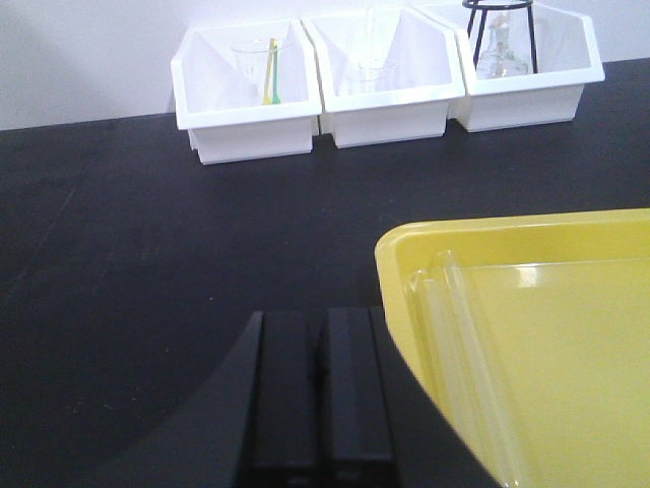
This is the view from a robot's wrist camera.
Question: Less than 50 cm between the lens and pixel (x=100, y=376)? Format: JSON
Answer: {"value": true}

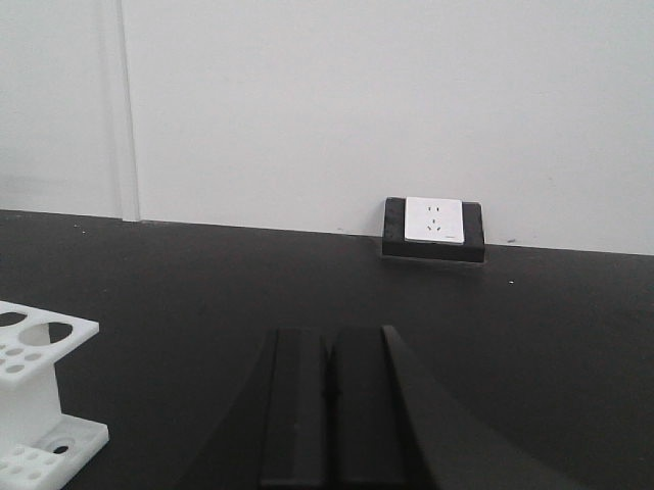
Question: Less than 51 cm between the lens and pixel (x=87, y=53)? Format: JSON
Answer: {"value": false}

